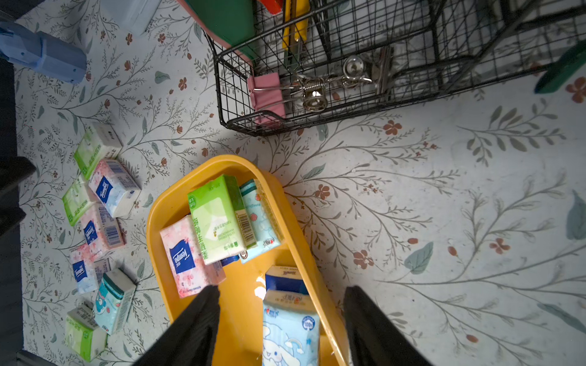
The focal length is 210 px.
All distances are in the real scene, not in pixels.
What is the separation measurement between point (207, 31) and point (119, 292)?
37.0 cm

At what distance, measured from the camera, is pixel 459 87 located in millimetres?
186

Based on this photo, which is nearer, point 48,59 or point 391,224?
point 391,224

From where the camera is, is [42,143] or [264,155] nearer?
[264,155]

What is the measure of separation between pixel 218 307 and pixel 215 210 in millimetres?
122

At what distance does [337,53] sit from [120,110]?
37.0 centimetres

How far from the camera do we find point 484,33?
0.177 meters

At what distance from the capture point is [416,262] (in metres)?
0.200

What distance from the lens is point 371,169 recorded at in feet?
0.703

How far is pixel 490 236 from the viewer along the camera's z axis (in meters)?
0.180

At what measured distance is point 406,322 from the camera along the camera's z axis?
0.203m

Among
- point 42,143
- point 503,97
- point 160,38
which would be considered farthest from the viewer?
point 42,143

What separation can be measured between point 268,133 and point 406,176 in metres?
0.155

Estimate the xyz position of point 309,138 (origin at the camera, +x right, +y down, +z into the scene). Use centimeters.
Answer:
(2.9, -4.5, 23.8)

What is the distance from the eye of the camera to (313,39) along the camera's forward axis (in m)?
0.230

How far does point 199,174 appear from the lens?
0.696 ft

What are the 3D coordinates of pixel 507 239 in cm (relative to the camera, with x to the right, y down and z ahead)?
(19.2, 4.8, 17.6)
